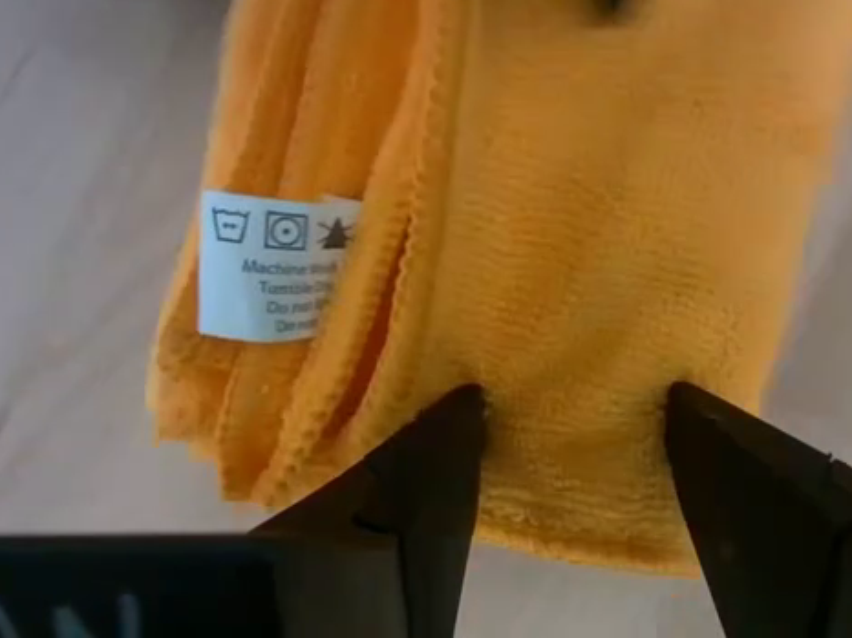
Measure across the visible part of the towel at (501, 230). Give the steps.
Real size ≈ 11.2 cm
Opposite edges: (205, 177), (791, 282)
Size in the image = √((791 - 205)² + (282 - 177)²) = 595 px
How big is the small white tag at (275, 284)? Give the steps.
Real size ≈ 2.4 cm
Opposite edges: (273, 340), (280, 199)
Size in the image = √((280 - 273)² + (340 - 199)²) = 141 px
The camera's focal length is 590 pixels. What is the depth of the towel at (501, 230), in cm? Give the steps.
Distance = focal length · real size / size in the image = 590 · 11.2 / 595 = 11.1 cm
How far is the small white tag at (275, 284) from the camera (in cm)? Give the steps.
Distance = focal length · real size / size in the image = 590 · 2.4 / 141 = 10.0 cm
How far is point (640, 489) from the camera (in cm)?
11.4
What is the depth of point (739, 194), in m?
0.115
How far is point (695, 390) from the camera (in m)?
0.102
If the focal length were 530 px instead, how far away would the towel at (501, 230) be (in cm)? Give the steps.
Distance = focal length · real size / size in the image = 530 · 11.2 / 595 = 10.0 cm
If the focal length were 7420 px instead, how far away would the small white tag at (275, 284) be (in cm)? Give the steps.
Distance = focal length · real size / size in the image = 7420 · 2.4 / 141 = 126.3 cm
